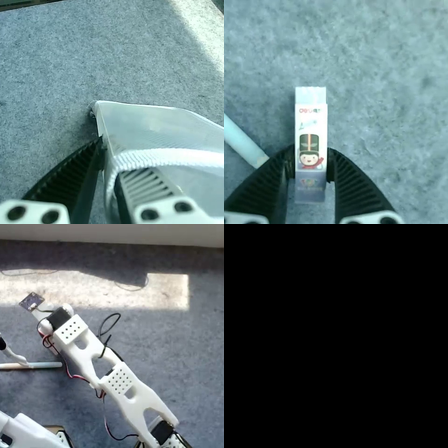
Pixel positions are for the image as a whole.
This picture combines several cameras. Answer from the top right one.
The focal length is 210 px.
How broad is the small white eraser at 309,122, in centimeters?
Roughly 1.8 centimeters.
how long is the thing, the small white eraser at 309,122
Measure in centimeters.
6.5 centimeters end to end.
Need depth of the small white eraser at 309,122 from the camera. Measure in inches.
Estimated at 4.4 inches.
